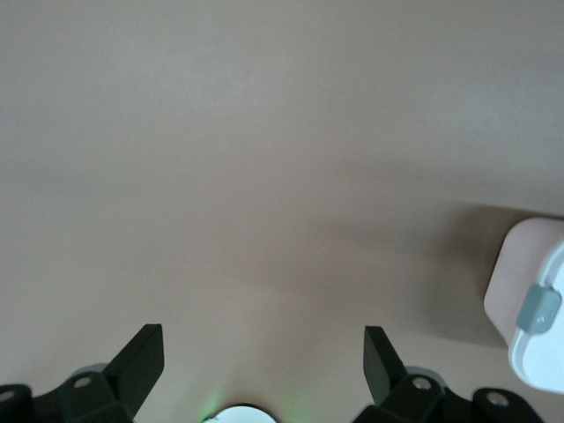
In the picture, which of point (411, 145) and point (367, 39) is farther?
point (411, 145)

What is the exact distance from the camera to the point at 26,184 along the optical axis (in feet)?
1.961

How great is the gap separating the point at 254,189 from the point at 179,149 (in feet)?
0.459

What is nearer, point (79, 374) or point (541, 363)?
point (79, 374)

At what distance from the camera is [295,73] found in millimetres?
523

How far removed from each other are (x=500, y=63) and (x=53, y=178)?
29.43 inches

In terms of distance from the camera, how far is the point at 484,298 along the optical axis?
1.972ft

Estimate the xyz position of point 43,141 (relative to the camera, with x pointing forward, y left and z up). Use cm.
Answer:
(57.5, 41.0, 12.6)

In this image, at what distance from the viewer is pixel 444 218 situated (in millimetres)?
569

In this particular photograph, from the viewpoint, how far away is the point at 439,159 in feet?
1.783

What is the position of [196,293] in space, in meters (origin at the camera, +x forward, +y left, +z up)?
(0.634, 0.163, -0.145)

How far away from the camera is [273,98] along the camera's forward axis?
0.534 m

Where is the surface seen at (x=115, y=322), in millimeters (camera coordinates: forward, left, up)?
(664, 330, -211)

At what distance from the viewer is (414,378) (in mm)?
108

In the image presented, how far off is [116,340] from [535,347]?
70.8 cm

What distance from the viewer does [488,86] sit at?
51.0 cm

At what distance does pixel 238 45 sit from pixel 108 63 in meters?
0.209

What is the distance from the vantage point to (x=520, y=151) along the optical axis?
53.2cm

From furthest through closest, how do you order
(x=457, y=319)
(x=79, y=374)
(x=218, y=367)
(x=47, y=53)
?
(x=218, y=367) → (x=457, y=319) → (x=47, y=53) → (x=79, y=374)

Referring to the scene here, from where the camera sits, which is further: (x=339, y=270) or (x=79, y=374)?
(x=339, y=270)

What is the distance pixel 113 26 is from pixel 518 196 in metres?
0.695

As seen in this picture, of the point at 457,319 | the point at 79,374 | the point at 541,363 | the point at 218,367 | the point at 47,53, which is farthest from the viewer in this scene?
the point at 218,367

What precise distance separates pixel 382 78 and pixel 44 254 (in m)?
0.671
